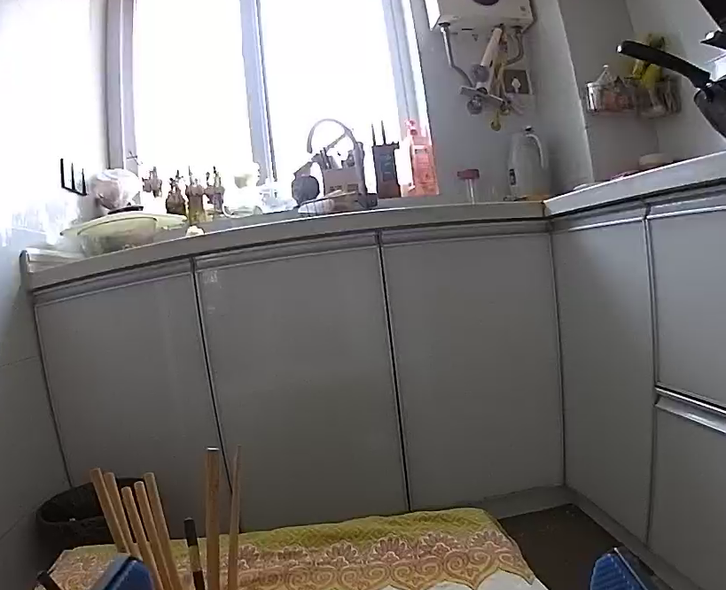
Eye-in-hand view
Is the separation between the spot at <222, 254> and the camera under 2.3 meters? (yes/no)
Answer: yes
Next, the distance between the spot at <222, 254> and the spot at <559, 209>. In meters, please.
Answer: about 0.725 meters
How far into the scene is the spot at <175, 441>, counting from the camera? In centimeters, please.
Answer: about 113.8 centimeters
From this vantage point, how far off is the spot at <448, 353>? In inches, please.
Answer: about 47.5 inches
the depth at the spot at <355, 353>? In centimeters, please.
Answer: about 118.1 centimeters
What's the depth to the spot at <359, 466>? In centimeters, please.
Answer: about 118.8 centimeters
